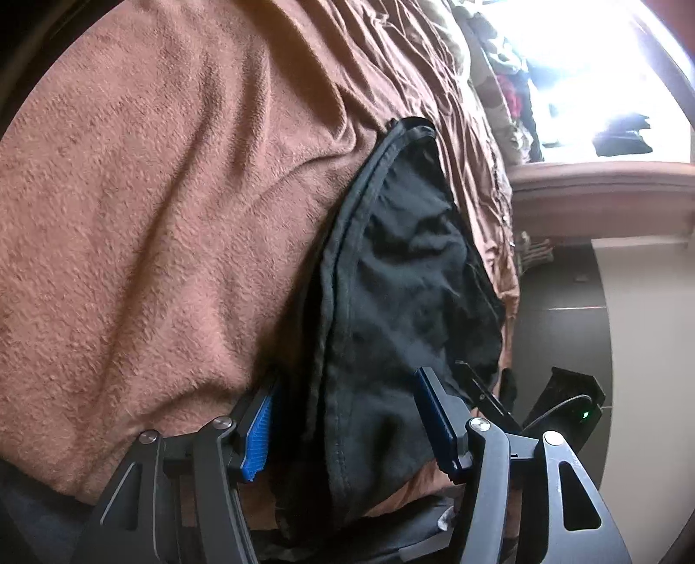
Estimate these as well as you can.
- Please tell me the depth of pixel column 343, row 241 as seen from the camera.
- 0.141 metres
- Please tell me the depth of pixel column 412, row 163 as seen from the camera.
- 0.223 metres
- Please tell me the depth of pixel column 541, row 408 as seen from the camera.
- 0.184 metres
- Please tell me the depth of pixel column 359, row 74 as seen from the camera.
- 0.179 metres
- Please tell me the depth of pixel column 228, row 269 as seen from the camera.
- 0.095 metres
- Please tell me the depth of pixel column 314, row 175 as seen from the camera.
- 0.139 metres
